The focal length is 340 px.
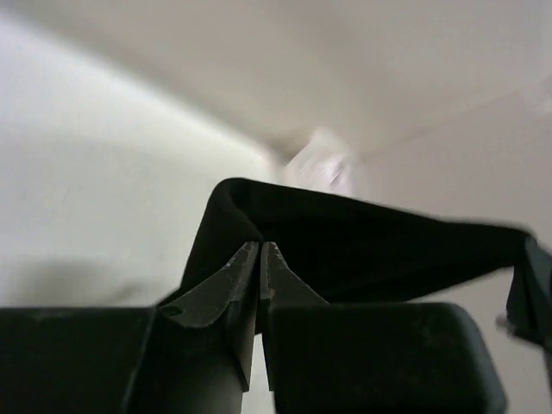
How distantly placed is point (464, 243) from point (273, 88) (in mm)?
431

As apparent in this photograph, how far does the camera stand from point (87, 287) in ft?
1.202

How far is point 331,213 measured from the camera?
256mm

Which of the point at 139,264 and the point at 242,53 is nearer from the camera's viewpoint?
the point at 139,264

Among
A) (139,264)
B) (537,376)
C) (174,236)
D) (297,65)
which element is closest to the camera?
(139,264)

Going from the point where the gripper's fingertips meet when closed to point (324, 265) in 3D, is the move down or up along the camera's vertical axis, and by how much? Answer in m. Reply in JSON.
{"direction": "down", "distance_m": 0.024}

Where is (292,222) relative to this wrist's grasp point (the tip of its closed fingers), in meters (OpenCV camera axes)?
(0.021, -0.009, 0.091)

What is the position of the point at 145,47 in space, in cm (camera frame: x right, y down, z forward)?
(-17.5, -23.2, 46.9)

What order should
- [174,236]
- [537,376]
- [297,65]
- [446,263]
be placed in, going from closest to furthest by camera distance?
[446,263] → [174,236] → [297,65] → [537,376]

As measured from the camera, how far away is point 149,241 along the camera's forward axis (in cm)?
45.1

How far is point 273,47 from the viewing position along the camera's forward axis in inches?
19.82

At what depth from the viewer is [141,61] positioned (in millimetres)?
493

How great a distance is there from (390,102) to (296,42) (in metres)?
0.271

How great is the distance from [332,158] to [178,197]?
0.472 metres

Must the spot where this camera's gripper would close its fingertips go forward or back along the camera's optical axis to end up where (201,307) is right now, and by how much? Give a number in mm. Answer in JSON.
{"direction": "back", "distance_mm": 73}

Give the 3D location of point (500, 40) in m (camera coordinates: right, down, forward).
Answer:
(0.379, -0.280, 0.545)

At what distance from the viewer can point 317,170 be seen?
0.839 meters

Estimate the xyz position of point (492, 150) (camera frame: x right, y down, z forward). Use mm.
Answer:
(475, -131, 711)

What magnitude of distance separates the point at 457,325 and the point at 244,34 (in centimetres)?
51.6

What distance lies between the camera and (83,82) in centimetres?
44.9

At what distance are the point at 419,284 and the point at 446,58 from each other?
469mm

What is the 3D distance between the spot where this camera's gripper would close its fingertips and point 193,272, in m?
0.064

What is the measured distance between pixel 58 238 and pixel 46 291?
0.058 m

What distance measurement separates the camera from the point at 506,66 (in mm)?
609

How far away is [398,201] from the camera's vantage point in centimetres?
82.8

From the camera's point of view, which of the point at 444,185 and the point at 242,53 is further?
the point at 444,185

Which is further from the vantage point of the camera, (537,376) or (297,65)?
(537,376)
